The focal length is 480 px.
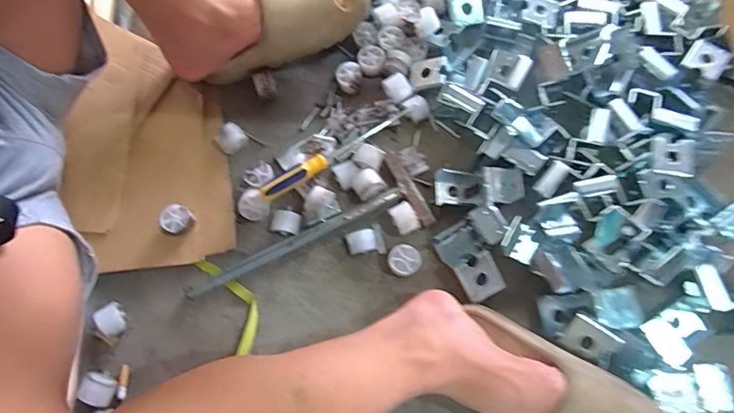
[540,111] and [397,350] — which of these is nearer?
[397,350]

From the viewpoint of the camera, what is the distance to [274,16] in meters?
0.59

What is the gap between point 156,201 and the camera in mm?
590

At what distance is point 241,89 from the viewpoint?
2.193 ft

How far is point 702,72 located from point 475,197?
1.103 feet

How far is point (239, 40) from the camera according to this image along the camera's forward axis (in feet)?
1.92

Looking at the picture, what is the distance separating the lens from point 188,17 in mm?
539

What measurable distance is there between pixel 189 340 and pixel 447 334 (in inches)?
12.23

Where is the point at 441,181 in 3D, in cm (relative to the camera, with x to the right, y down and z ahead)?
(9.4, -3.2, 59.9)

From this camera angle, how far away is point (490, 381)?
0.42 m

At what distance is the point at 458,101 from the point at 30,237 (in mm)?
480

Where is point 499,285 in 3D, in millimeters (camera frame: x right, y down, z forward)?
(153, 91, 549)

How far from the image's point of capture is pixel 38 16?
0.43 meters

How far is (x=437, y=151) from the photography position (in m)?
0.62

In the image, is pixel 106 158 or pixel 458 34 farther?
pixel 458 34

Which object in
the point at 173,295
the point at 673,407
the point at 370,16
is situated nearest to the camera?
the point at 673,407

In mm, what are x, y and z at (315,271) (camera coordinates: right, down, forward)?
(-63, 80, 582)

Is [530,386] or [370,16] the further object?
[370,16]

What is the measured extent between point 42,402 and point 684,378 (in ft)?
1.90

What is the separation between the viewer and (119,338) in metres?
0.56

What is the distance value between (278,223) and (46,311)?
264 millimetres

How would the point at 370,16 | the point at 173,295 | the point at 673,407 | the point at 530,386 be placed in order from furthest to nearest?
the point at 370,16, the point at 173,295, the point at 673,407, the point at 530,386

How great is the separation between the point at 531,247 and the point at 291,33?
39.8 centimetres
